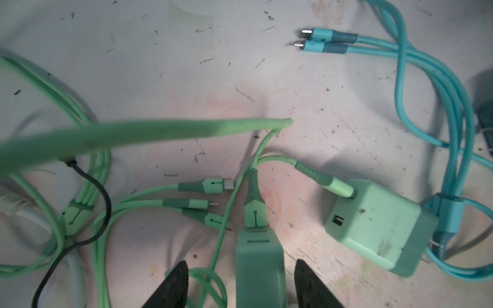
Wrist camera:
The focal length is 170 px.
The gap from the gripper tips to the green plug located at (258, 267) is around 1.2 cm.
